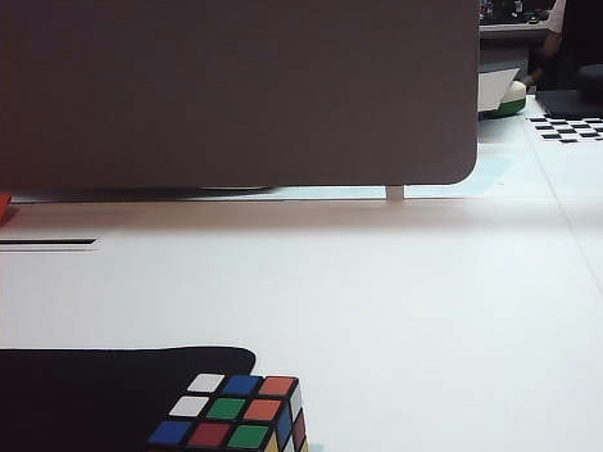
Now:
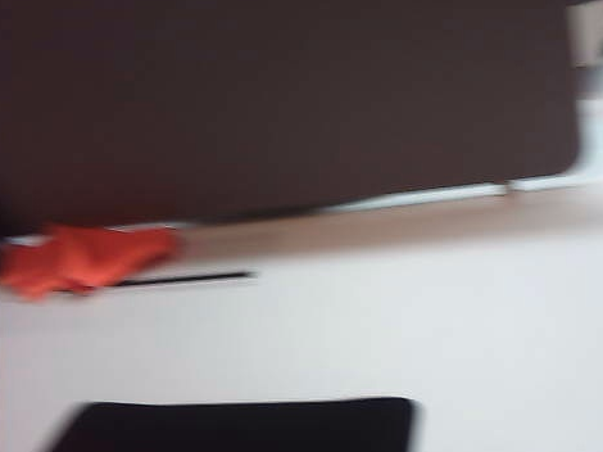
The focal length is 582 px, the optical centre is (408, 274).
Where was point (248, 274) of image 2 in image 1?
[89, 243]
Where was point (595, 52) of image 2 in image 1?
[498, 104]
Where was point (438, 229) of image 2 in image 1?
[317, 219]
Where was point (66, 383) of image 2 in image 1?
out of view
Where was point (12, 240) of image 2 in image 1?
out of view
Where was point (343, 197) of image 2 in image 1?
[219, 180]
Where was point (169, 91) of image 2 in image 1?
[38, 33]
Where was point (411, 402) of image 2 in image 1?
[249, 354]
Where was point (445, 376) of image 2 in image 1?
[295, 334]
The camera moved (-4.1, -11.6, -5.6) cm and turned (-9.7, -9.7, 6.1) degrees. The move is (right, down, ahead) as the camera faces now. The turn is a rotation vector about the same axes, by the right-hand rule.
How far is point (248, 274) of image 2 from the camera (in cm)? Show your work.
In image 1: (89, 243)
Lens distortion: small
Corrected for the turn = (89, 243) rotated by (9.7, 9.7, -6.1) degrees = (196, 176)
Parallax in y = 176 - 274 = -98 px
Pixels from centre = 176 - 274 = -98 px
Depth = (focal length * move down - pixels from centre * move ahead) / parallax = (582 * (-11.6) - (-98) * (-5.6)) / (-98) = (-6751.2 - 548.8) / (-98) = -7300 / (-98) = 74.5 cm
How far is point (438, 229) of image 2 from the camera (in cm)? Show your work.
In image 1: (317, 219)
Lens distortion: small
Corrected for the turn = (317, 219) rotated by (9.7, 9.7, -6.1) degrees = (404, 123)
Parallax in y = 123 - 229 = -106 px
Pixels from centre = 123 - 274 = -151 px
Depth = (focal length * move down - pixels from centre * move ahead) / parallax = (582 * (-11.6) - (-151) * (-5.6)) / (-106) = (-6751.2 - 845.6) / (-106) = -7596.8 / (-106) = 71.7 cm
